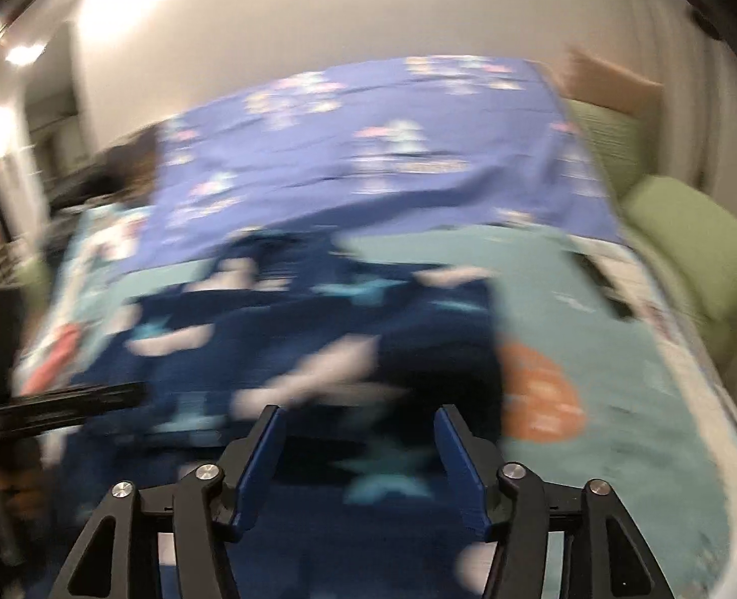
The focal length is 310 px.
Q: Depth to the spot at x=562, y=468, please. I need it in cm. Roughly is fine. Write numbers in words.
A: Sixteen centimetres.
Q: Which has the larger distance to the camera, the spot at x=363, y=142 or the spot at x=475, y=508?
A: The spot at x=363, y=142.
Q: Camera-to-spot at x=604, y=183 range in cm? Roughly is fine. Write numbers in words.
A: Seventy-six centimetres.
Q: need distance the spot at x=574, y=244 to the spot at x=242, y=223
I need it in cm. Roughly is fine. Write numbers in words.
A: Seventy-three centimetres.
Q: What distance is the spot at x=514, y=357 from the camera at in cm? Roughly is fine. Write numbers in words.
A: Twenty-five centimetres.
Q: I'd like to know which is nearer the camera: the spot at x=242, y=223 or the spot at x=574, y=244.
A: The spot at x=574, y=244.
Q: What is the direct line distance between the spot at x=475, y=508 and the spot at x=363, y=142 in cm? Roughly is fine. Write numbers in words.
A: Eighty-nine centimetres.
